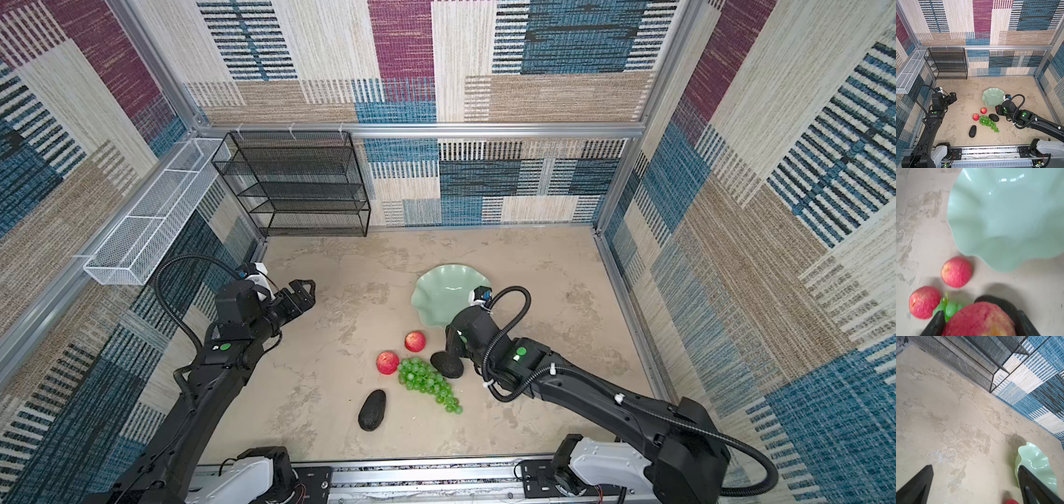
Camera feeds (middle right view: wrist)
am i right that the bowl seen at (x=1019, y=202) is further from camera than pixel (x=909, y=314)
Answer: No
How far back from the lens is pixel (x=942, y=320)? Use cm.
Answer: About 9.1 cm.
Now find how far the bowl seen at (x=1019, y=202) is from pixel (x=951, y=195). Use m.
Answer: Just about 0.132 m.
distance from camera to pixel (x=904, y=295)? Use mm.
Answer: Somewhere near 346 mm.
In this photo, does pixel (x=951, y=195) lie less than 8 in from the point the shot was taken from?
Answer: No
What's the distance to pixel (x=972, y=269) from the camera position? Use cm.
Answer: 28.1 cm from the camera.
